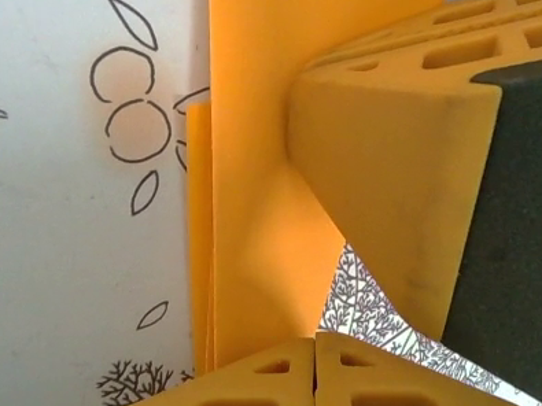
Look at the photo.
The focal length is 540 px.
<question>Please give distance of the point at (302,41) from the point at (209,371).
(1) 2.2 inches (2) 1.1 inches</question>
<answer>(1)</answer>
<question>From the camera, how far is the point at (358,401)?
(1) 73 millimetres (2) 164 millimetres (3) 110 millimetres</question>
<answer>(1)</answer>
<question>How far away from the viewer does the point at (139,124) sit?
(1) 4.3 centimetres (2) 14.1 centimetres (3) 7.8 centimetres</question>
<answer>(3)</answer>
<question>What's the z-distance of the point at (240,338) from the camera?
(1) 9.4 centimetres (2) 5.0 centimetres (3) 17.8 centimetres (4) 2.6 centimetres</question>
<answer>(1)</answer>
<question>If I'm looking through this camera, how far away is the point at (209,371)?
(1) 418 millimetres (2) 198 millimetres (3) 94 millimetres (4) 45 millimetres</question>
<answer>(3)</answer>
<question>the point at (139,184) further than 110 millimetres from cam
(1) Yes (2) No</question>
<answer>(2)</answer>
